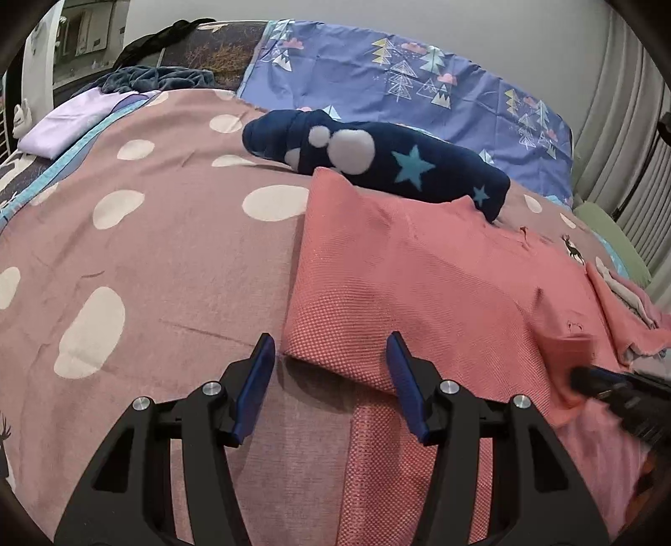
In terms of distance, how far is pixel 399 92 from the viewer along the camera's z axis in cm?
73.4

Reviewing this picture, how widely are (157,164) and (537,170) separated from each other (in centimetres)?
125.3

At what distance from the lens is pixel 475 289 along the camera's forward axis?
18.7cm

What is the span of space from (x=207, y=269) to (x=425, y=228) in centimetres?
19.0

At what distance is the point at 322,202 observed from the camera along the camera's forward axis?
0.588 feet

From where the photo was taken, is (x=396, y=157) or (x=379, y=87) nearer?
(x=396, y=157)

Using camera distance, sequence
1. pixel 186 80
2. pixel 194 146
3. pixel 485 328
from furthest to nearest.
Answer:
1. pixel 186 80
2. pixel 194 146
3. pixel 485 328

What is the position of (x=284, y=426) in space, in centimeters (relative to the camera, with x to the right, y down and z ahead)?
(-2.2, 7.0, 10.1)

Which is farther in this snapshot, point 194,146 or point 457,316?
point 194,146

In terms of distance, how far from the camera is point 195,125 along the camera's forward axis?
0.39 meters

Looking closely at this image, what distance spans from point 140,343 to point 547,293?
33.7 centimetres

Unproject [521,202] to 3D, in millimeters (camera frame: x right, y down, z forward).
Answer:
(481, -180, 520)

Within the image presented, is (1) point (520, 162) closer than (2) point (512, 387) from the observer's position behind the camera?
No

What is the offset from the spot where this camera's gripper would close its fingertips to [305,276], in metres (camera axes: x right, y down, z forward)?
(-0.016, -0.033, 0.012)

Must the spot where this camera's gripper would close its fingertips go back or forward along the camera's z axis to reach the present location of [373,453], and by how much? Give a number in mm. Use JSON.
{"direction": "back", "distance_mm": 34}

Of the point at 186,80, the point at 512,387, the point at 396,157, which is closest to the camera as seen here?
the point at 512,387

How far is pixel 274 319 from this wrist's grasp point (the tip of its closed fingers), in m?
0.04

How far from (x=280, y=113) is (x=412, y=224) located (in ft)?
0.79

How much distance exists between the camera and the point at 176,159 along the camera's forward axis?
0.31 metres

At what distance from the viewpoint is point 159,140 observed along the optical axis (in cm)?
33.7

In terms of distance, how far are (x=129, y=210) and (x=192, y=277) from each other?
6.30 inches

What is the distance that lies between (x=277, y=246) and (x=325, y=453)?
0.14 metres

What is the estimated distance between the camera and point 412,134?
0.29m

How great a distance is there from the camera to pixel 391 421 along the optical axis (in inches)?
4.26

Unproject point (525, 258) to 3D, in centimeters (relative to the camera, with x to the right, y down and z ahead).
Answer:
(22.2, -1.6, 24.1)

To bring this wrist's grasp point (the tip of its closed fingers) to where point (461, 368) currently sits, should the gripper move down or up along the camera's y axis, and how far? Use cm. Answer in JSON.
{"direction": "down", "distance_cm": 2.3}

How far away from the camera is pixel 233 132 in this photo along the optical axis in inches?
16.31
